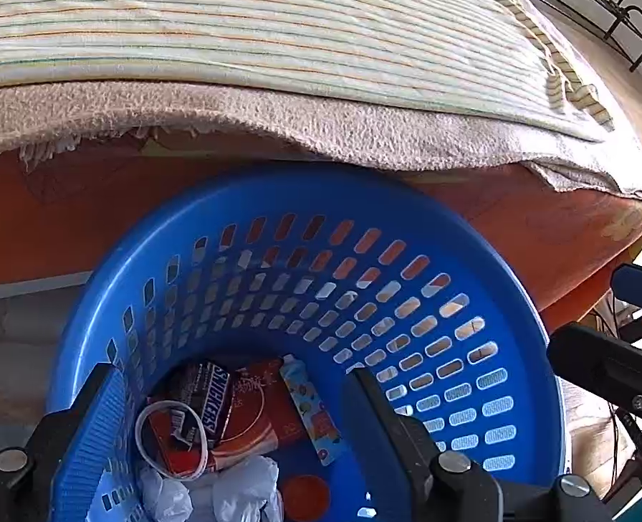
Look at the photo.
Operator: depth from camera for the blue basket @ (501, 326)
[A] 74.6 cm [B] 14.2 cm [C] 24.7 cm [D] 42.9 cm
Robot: [C]
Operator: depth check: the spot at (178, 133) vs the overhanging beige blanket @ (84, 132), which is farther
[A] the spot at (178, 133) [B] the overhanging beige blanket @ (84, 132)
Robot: [A]
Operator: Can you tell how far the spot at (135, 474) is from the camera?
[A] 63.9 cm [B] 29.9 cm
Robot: [B]
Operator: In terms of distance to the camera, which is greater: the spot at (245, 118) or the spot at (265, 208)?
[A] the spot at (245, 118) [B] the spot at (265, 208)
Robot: [B]
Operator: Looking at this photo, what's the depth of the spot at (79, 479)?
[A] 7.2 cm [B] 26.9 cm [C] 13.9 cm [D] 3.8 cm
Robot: [A]
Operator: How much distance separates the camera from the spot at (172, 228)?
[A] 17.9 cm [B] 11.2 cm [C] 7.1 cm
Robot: [A]
